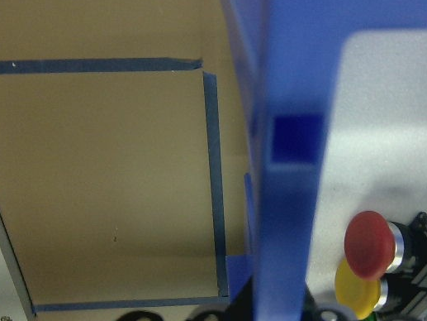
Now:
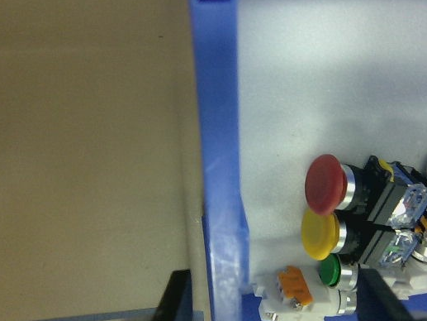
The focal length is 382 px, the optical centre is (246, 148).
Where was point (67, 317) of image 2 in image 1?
[50, 58]
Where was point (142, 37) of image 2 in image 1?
out of view
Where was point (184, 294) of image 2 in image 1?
on the gripper
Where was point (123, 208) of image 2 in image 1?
out of view
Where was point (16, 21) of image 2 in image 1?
out of view
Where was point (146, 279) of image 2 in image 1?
[143, 2]
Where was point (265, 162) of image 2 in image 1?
out of view
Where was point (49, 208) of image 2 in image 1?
out of view
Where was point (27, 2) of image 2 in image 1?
out of view
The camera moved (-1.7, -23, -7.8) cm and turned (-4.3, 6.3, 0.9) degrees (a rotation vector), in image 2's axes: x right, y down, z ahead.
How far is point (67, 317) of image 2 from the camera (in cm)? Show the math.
In image 1: (50, 58)
Lens distortion: small
Without the rotation = (50, 58) rotated by (4.3, -6.3, -0.9) degrees = (-13, 24)
Shift in y = 24 - 317 = -293 px
Pixels from centre = 24 - 148 = -124 px
Depth = (focal length * move down - pixels from centre * move ahead) / shift = (382 * (-23) - (-124) * (-7.8)) / (-293) = (-8786 - 967.2) / (-293) = -9753.2 / (-293) = 33.3 cm
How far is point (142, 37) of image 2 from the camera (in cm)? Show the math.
In image 1: out of view, so can't triangulate
Estimated depth ~ 22.7 cm
